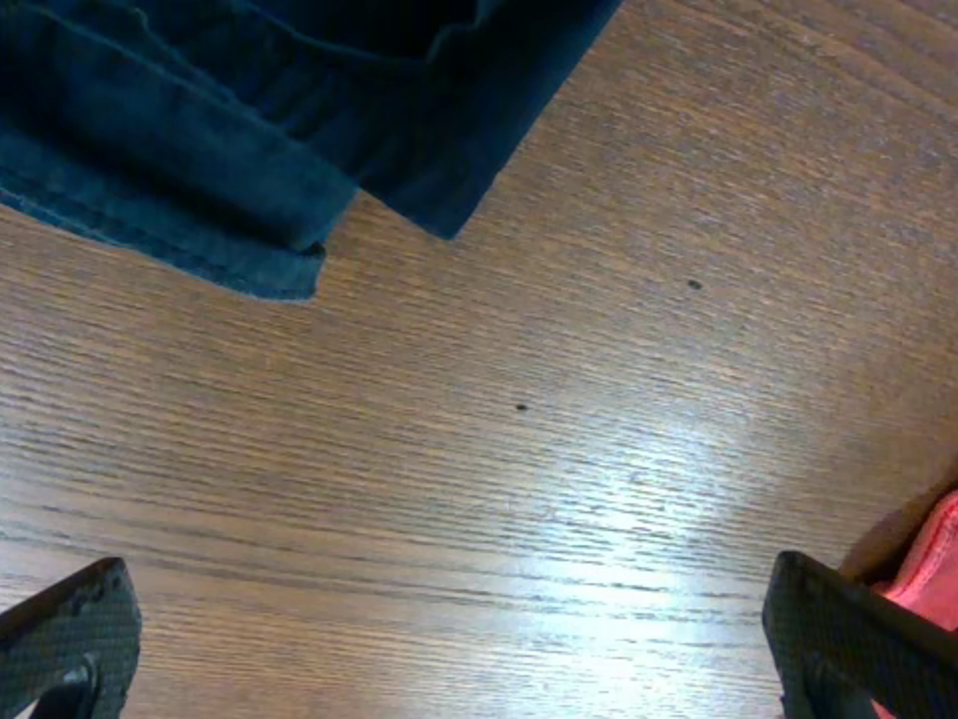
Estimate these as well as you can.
State whether the navy garment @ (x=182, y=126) appears left or right of the gripper. -> Left
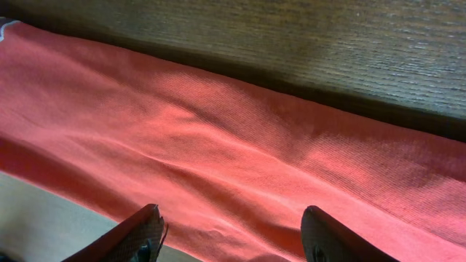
State whether the wrinkled orange cloth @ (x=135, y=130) appears left or right of the gripper. -> Left
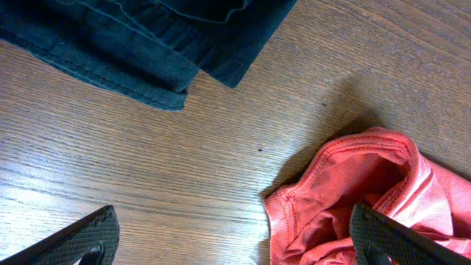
State whether the dark navy garment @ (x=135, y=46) appears left or right of the gripper. -> Left
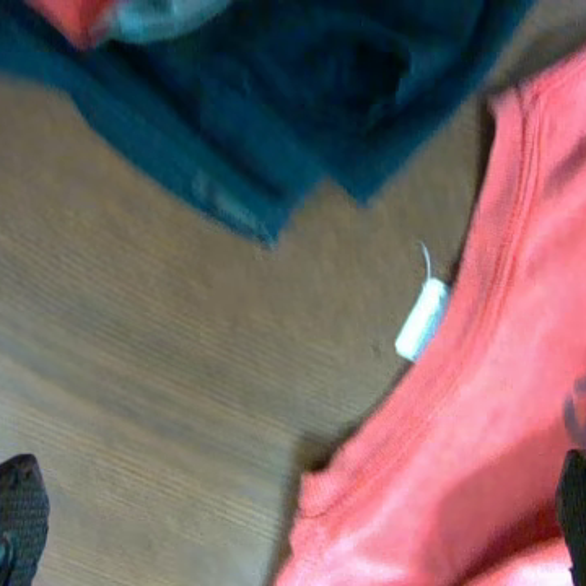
State whether the white label appears left or right of the gripper. -> Right
